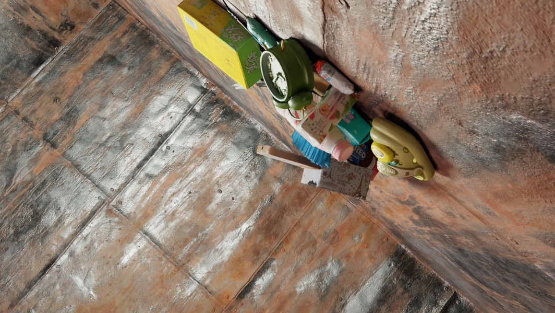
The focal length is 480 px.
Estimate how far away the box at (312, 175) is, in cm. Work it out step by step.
Edges: (256, 153), (375, 162)
Real size ≈ 29.0 cm
Apparent size = sqrt((375 - 256)^2 + (162 - 153)^2) = 119 px
Depth = focal length * real size / apparent size = 480 * 29.0 / 119 = 117.0 cm
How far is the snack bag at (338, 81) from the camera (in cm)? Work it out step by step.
Edges: (314, 62), (357, 97)
Real size ≈ 9.8 cm
Apparent size = sqrt((357 - 314)^2 + (97 - 62)^2) = 55 px
Depth = focal length * real size / apparent size = 480 * 9.8 / 55 = 85.5 cm
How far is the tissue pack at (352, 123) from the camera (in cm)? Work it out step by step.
Edges: (343, 116), (368, 141)
Real size ≈ 7.4 cm
Apparent size = sqrt((368 - 343)^2 + (141 - 116)^2) = 35 px
Depth = focal length * real size / apparent size = 480 * 7.4 / 35 = 101.5 cm
